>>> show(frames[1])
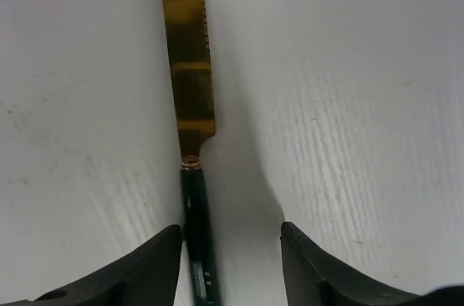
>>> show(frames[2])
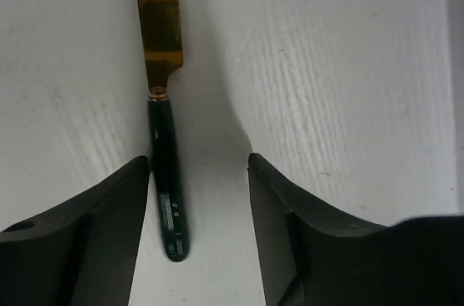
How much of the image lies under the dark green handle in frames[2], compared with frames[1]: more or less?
more
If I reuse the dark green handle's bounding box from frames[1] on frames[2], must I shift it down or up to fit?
up
